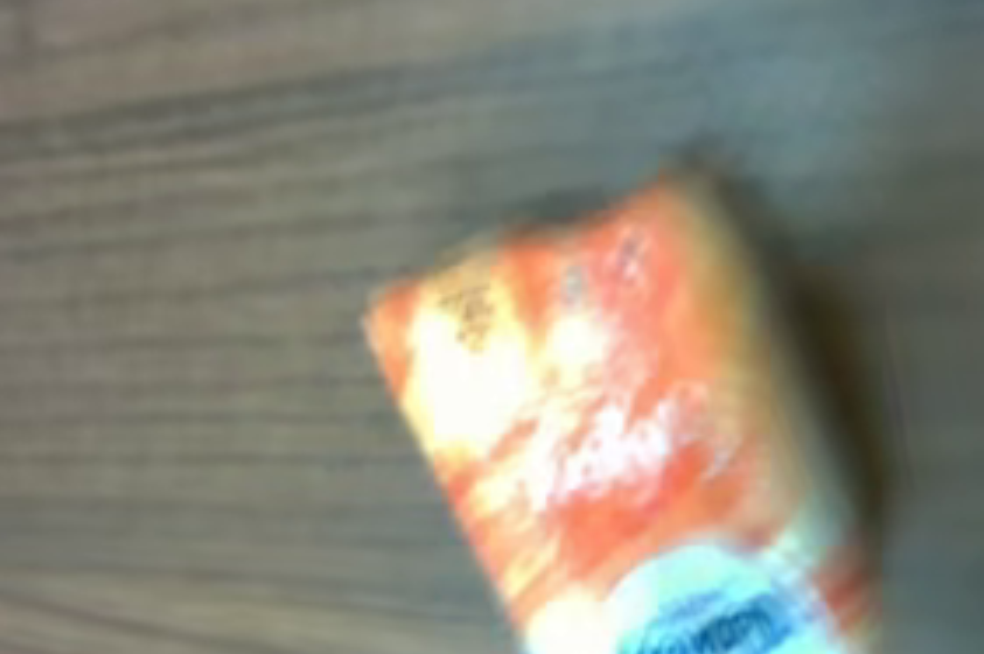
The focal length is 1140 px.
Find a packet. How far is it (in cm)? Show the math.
Position in the image: (593, 375)
Opposite edges: (469, 540), (807, 396)
Span in the image = √((807 − 469)² + (540 − 396)²) = 367 px
Real span ≈ 5.3 cm
Depth = focal length × real span ÷ span in the image = 1140 × 5.3 ÷ 367 = 16.5 cm
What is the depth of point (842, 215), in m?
0.167
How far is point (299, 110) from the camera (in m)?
0.180
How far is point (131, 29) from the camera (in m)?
0.181
